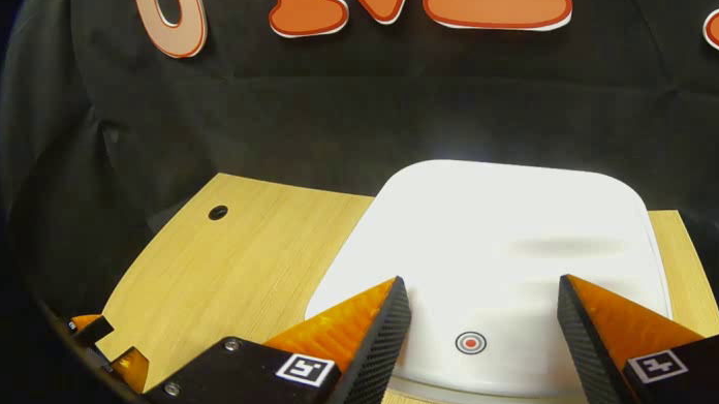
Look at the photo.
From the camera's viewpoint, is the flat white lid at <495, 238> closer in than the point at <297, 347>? No
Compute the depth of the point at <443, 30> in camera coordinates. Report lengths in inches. Maybe 11.1 in.
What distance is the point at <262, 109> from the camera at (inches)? Somewhere near 21.0 in.
